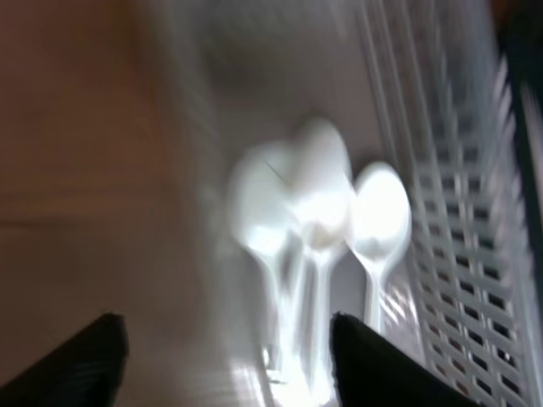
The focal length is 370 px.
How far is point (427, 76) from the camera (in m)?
0.217
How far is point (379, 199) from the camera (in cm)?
24.6
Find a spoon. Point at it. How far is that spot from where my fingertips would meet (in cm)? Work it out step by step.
Where the fingertips would meet: at (219, 334), depth ≈ 9.5 cm
Spoon: at (380, 231), depth ≈ 24.8 cm
Ahead = object depth − fingertip depth = 24.8 − 9.5 = 15.3 cm
Right of the fingertips ≈ 10.7 cm
Down from the fingertips ≈ -1.6 cm
Distance = √(ahead² + right² + down²) = √(15.3² + 10.7² + (-1.6)²) = 18.7 cm
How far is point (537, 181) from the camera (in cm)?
24.0
